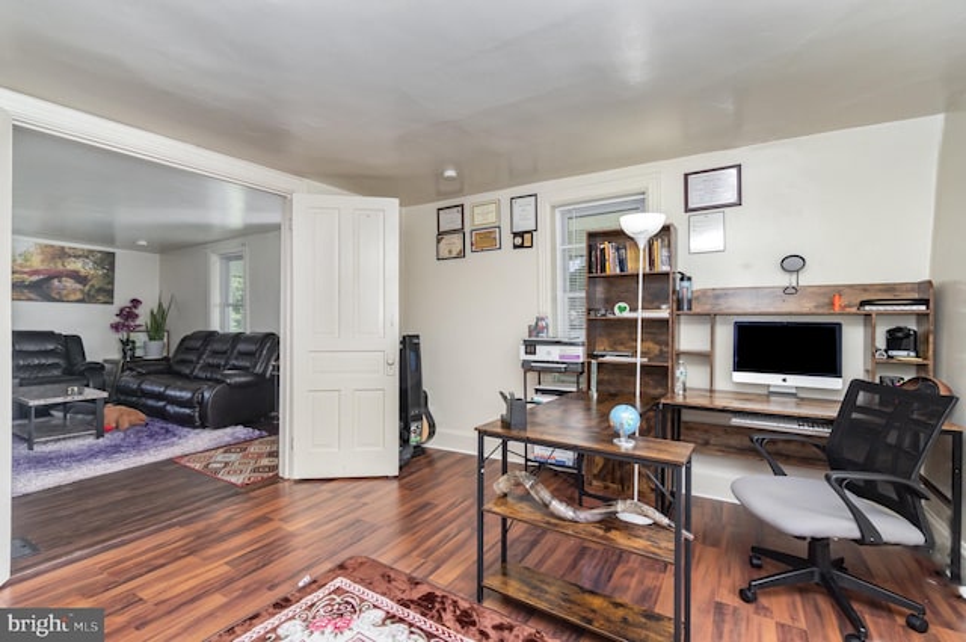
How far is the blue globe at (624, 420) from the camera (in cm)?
174.6
